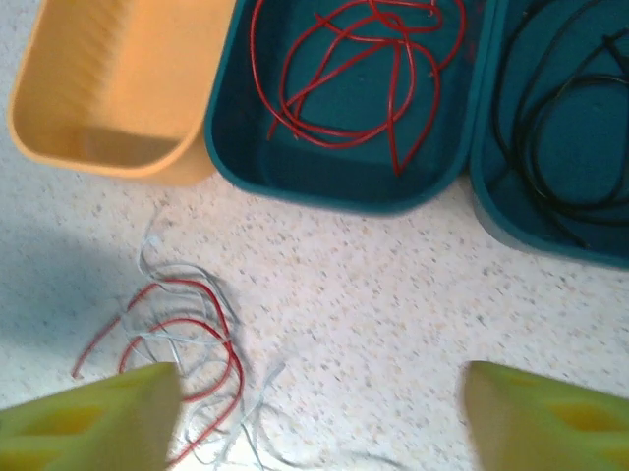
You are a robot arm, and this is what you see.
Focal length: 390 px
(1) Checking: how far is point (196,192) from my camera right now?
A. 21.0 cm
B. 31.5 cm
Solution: B
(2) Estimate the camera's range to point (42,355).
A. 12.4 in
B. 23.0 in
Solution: A
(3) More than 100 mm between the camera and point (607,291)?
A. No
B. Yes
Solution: B
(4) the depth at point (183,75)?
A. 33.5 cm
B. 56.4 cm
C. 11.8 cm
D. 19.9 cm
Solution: A
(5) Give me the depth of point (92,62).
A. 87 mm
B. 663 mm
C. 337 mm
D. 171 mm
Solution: C
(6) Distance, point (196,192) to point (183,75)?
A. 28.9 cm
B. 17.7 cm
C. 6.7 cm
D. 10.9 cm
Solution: D
